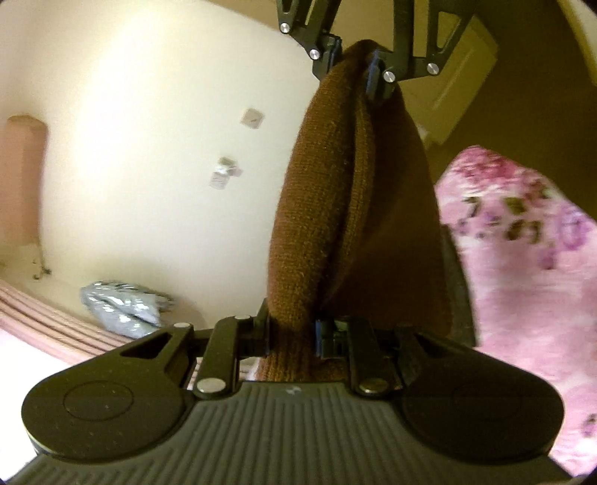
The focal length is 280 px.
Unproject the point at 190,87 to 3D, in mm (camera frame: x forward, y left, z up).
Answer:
(1105, 516, 775)

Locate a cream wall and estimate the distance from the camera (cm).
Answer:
[149,149], 120.0 cm

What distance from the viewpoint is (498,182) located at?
56.3 centimetres

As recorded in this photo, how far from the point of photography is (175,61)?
1.010 m

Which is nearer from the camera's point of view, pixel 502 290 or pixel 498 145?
pixel 502 290

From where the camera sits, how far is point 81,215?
4.011ft

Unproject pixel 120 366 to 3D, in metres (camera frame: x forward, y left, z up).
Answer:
(0.062, 0.051, -0.034)

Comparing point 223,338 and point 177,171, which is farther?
point 177,171

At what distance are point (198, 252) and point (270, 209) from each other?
489 mm

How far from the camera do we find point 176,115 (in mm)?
1157

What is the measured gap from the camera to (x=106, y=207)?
4.126 ft

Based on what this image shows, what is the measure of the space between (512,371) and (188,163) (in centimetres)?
146.7

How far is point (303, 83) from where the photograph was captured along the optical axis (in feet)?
3.990

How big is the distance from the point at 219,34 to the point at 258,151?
0.664 metres

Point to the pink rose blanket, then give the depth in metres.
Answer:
(522, 261), 0.465 metres

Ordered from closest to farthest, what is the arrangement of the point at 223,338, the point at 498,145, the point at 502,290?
the point at 223,338 < the point at 502,290 < the point at 498,145

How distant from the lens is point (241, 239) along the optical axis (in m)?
1.585

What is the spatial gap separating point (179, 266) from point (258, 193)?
635mm

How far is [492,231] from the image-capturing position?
55.9cm

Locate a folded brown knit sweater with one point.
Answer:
(335, 209)
